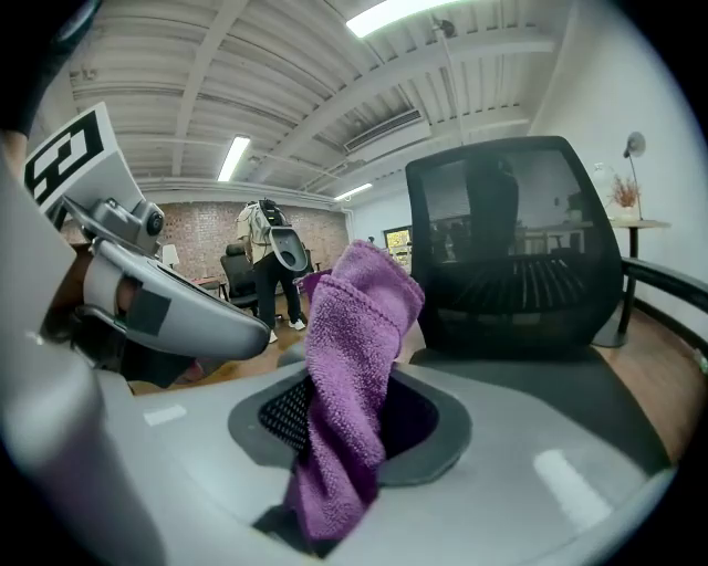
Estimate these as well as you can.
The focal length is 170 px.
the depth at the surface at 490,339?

It's 11.5 inches away.

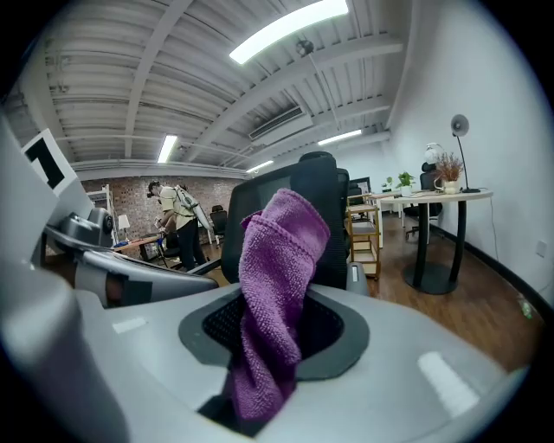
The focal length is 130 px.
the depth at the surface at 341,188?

It's 35.2 inches away.

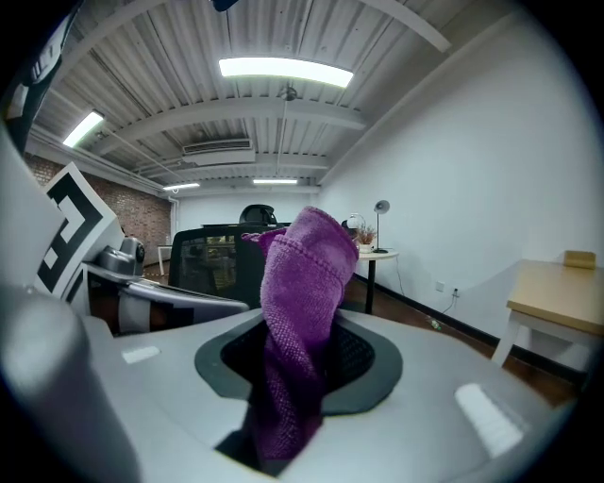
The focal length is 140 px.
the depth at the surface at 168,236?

It's 162.7 inches away.

